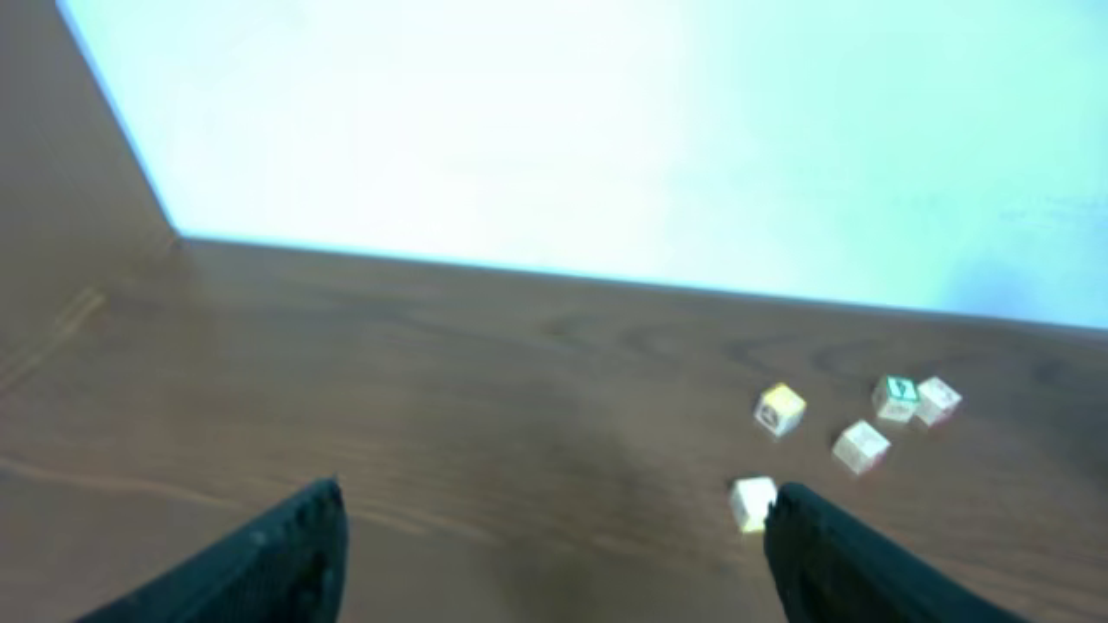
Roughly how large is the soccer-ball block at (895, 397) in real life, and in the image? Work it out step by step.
Real size ≈ 4.4 cm
Edges: (895, 376), (895, 421)
Size in pixels = 421 - 376 = 45 px
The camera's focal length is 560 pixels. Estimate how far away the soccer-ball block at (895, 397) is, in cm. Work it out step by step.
Distance = focal length * real size / size in pixels = 560 * 4.4 / 45 = 54.8 cm
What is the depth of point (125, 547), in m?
0.434
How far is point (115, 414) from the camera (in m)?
0.527
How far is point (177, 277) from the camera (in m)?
0.677
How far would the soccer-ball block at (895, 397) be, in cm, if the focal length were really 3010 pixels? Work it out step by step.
Distance = focal length * real size / size in pixels = 3010 * 4.4 / 45 = 294.3 cm
